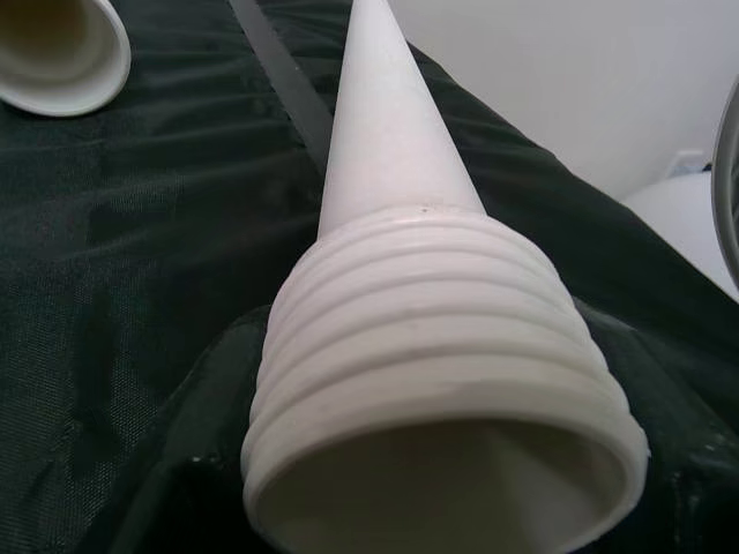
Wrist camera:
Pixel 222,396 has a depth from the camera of 2.5 in.
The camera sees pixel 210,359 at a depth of 2.7 in.
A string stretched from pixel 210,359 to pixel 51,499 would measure 1.6 in.
